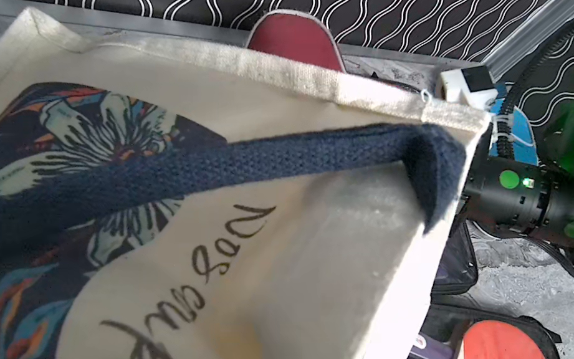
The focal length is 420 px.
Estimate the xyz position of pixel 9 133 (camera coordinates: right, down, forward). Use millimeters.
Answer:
(-128, -19, 205)

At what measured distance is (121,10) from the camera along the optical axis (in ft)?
1.56

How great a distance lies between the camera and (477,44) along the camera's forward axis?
77.6 cm

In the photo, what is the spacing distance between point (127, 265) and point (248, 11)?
1.451ft

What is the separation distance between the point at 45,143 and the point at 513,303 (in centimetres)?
55.5

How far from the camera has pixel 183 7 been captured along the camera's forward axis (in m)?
0.50

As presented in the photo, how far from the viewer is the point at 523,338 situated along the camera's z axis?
1.603ft

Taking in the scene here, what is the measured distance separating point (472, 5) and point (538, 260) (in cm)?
38.7

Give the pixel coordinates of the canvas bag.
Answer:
(274,285)

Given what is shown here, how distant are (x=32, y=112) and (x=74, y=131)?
0.104 ft

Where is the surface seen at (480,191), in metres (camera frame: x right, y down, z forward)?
(0.161, 0.010, 0.338)

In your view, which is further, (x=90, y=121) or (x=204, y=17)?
(x=204, y=17)

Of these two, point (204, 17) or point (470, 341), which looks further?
point (204, 17)

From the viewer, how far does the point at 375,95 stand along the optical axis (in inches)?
7.38

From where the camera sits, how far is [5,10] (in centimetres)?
39.6

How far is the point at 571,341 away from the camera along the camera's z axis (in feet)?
1.80

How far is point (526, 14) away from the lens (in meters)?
0.74
